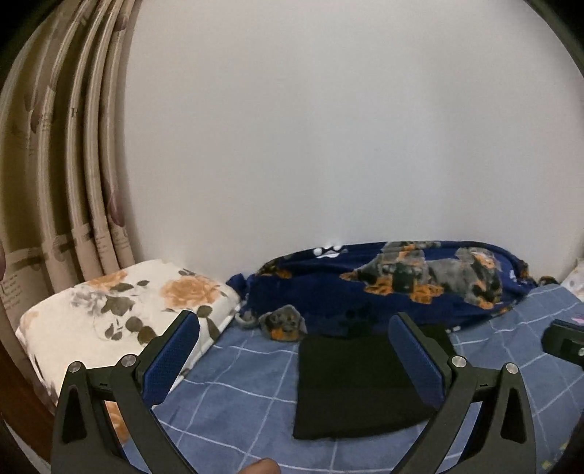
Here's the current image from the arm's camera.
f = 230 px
camera depth of the spot at pixel column 468, row 242 = 0.488 m
straight-line distance the black pants near column 360, row 387 to the spot at pixel column 161, row 164 = 0.835 m
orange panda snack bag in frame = No
pixel of the blue checked bedsheet = column 237, row 408
viewer distance to the spot at pixel column 414, row 305 = 0.411 m
camera range to the floral pillow near column 120, row 321 = 0.385 m
